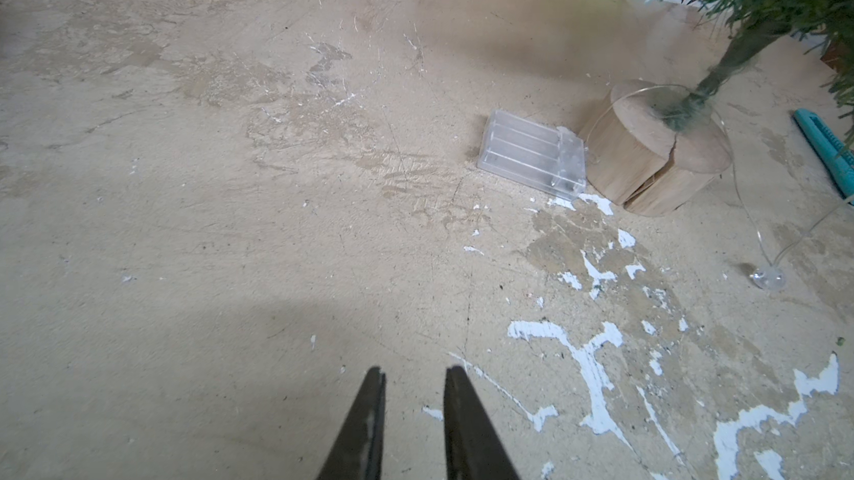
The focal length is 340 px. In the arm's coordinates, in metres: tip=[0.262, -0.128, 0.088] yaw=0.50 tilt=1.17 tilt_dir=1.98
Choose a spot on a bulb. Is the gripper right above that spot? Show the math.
Bulb: at (767, 275)
Going straight down, the gripper lands at: (379, 430)
Error right in the picture ≈ 0.283 m
Error up in the picture ≈ 0.097 m
Picture right, in the arm's axes = (cos(yaw), sin(yaw)) = (cos(0.50), sin(0.50)) = (0.878, 0.479)
Picture up, in the arm's axes = (-sin(yaw), cos(yaw)) = (-0.479, 0.878)
Move = error right × picture right + error up × picture up = 0.283 × (0.878, 0.479) + 0.097 × (-0.479, 0.878) = (0.202, 0.221) m
Goal = tip + move = (0.262, -0.128) + (0.202, 0.221) = (0.464, 0.093) m
Length of the move = √(0.202² + 0.221²) = 0.299 m
Lined up (within 0.02 m)? 0.299 ≥ 0.02, so no
